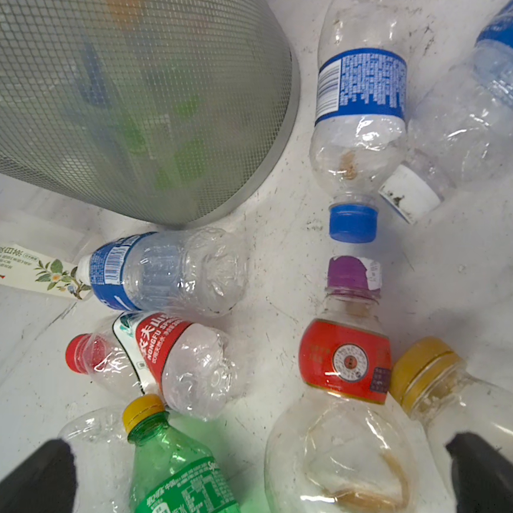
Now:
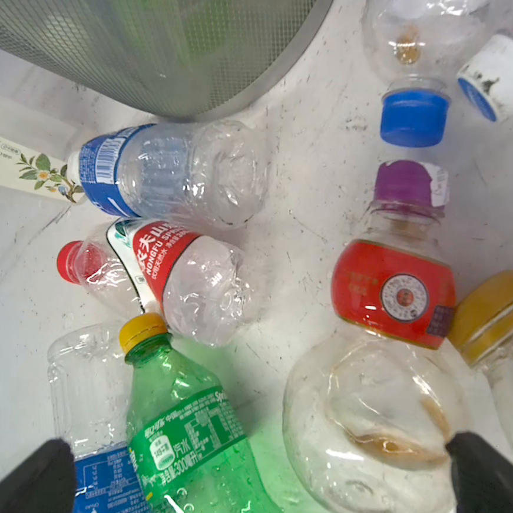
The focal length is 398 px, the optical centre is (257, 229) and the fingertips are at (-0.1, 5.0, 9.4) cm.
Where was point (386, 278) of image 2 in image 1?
[336, 348]
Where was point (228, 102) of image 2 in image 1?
[213, 212]
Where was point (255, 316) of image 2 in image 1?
[241, 391]
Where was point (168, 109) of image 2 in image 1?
[163, 219]
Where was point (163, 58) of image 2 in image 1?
[158, 183]
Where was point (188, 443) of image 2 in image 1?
[185, 508]
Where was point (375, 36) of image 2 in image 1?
[319, 165]
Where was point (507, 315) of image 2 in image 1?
[428, 371]
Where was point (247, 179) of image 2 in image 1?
[230, 273]
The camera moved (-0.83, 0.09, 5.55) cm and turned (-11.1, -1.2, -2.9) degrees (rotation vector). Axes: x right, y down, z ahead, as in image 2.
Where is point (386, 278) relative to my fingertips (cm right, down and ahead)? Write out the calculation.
Match in image 1: (336, 348)
Lens distortion: small
Without the rotation = (336, 348) rotated by (11.1, 1.2, 2.9) degrees = (337, 272)
Disparity in x = 337 - 386 = -49 px
Pixels from centre = 337 - 257 = 80 px
Depth = (focal length × move right - pixels from centre × move ahead) / disparity = (398 × (-0.83) - 80 × 5.55) / (-49) = (-330.34 - 444) / (-49) = -774.34 / (-49) = 15.8 cm
Right of the camera = (x - centre x) × depth / focal length = (386 - 257) × 15.8 / 398 = 5.1 cm
Down from the camera = (y - centre y) × depth / focal length = (278 - 229) × 15.8 / 398 = 1.9 cm
From the fingertips = (right, down, depth) - fingertips = (5.1, 1.9, 15.8) - (-0.1, 5.0, 9.4) = (5.2, -3.1, 6.4) cm
Between the fingers? no
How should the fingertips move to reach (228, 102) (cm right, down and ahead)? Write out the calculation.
Match in image 1: (213, 212)
Lens distortion: small, but non-square pixels can throw off triangulation
Estimated depth ≈ 27.3 cm
Right of the camera ≈ -2.0 cm
Down from the camera ≈ -8.1 cm
From the fingertips = (right, down, depth) - fingertips = (-2.0, -8.1, 27.3) - (-0.1, 5.0, 9.4) = (-1.9, -13.1, 17.9) cm
Between the fingers? no
